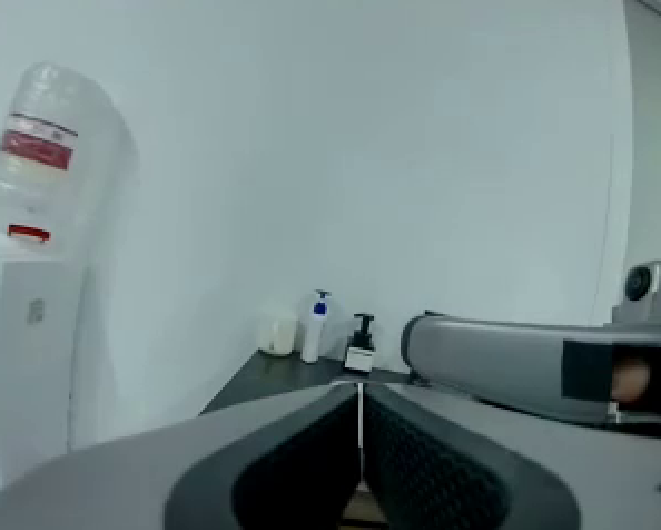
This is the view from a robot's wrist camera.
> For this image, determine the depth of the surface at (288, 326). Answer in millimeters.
827 mm
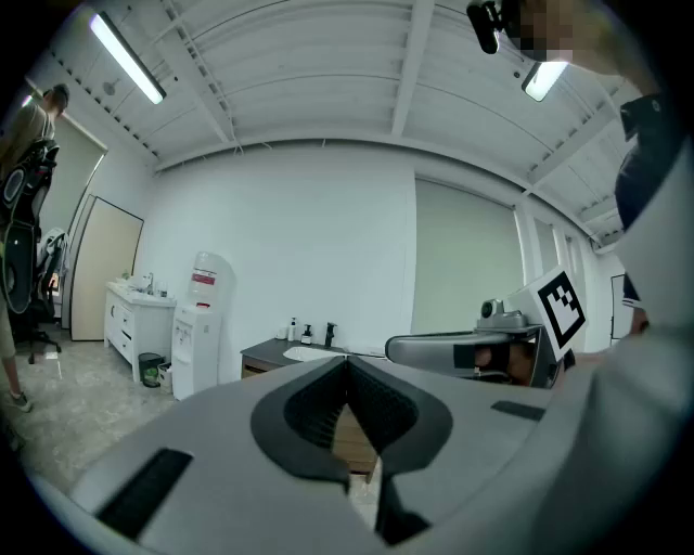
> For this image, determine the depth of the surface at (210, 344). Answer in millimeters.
1102 mm
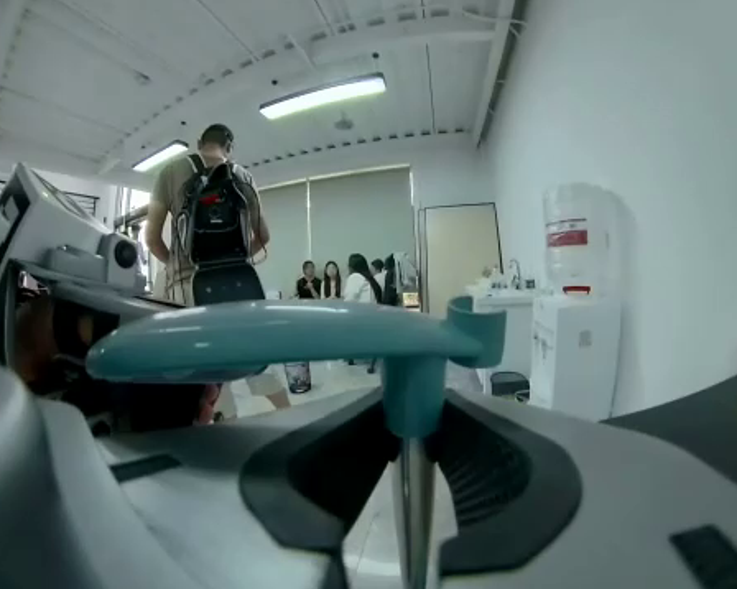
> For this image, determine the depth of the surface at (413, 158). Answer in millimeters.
3316 mm
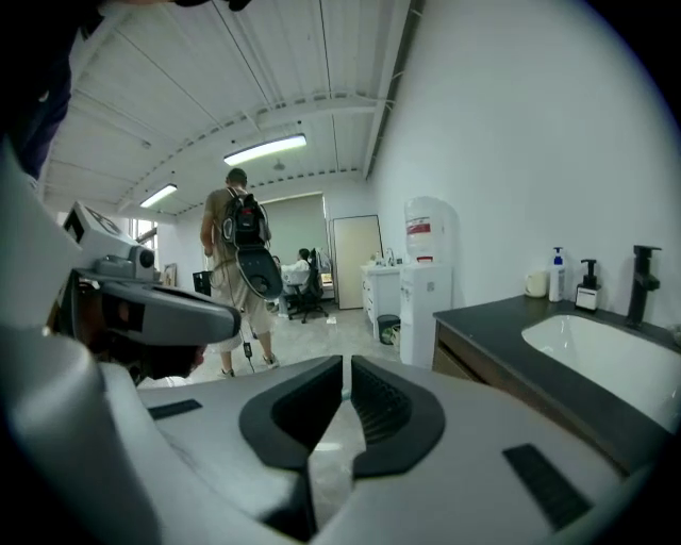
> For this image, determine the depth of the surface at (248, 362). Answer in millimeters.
1438 mm
